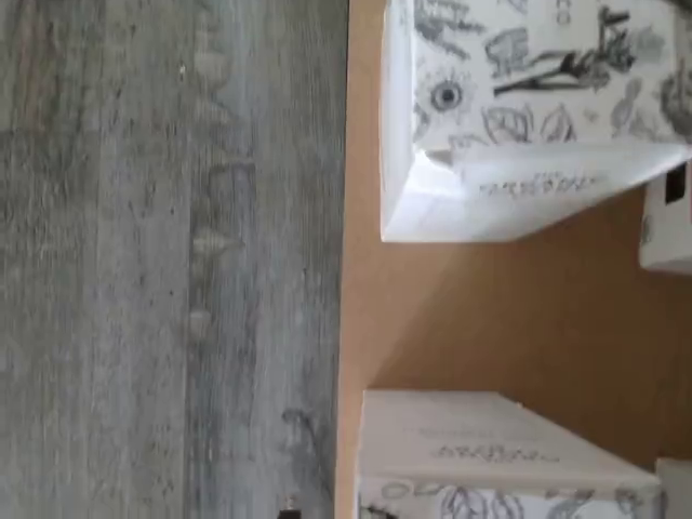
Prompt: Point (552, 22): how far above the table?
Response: 18.6 centimeters

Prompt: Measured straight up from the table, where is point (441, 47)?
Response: 18.3 centimeters

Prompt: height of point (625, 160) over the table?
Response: 17.8 centimeters

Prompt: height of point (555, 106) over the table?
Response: 18.7 centimeters

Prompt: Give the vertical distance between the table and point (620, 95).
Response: 18.8 centimeters

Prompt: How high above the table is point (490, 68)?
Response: 18.5 centimeters

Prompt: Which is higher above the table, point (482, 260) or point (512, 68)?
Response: point (512, 68)

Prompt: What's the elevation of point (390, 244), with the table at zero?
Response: 0.0 centimeters

